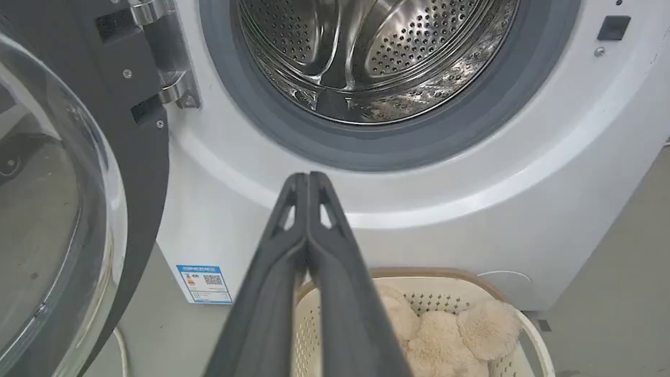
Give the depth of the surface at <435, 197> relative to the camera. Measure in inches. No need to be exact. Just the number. 18
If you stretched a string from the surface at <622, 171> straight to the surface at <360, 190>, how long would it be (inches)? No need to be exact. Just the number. 12
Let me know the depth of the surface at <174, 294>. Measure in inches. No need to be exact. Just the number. 26
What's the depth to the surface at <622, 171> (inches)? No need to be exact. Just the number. 15
